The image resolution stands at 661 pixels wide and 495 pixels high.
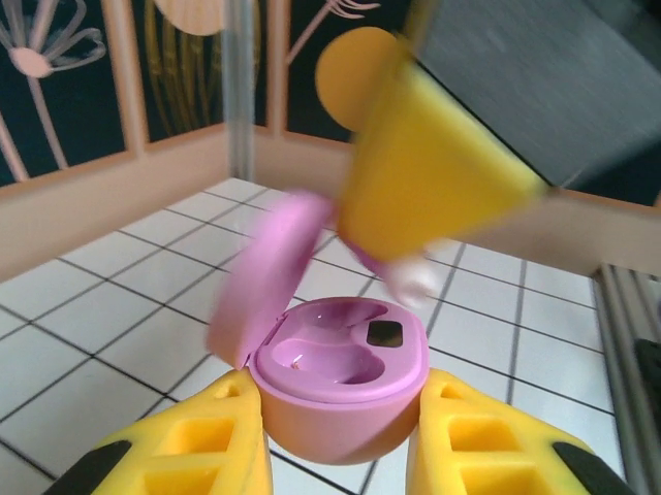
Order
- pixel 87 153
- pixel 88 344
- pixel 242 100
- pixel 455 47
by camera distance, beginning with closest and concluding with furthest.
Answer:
pixel 455 47 < pixel 88 344 < pixel 87 153 < pixel 242 100

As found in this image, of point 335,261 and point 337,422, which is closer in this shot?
point 337,422

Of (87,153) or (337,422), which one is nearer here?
(337,422)

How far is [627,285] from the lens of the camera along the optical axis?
633mm

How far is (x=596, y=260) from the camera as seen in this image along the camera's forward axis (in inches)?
27.18

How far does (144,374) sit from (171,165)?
1.456 ft

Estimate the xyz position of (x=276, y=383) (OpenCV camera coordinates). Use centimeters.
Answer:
(-1.0, 2.6, 7.9)

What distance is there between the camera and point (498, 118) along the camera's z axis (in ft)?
0.241

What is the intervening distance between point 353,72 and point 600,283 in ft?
1.792

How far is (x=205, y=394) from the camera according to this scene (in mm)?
78

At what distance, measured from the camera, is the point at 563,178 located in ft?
0.245

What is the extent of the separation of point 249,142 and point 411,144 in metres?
0.843

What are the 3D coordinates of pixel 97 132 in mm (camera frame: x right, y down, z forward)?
(-334, -170, 586)

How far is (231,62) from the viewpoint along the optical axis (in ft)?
2.598

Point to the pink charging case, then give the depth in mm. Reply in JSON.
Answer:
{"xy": [341, 362], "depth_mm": 88}

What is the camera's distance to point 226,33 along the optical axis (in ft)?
2.515

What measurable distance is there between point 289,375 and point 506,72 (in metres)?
0.069

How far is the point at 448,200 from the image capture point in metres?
0.081
